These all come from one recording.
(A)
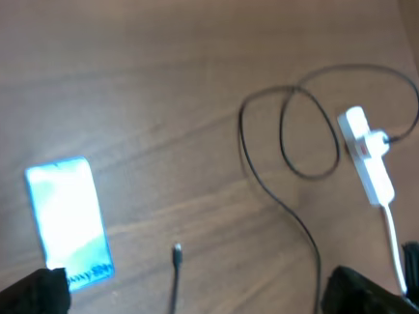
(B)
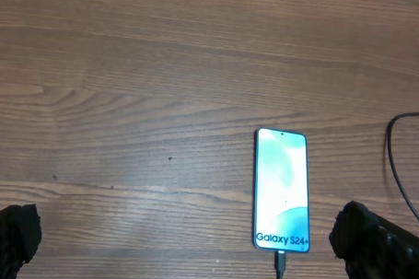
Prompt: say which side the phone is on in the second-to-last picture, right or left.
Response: left

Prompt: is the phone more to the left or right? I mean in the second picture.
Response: right

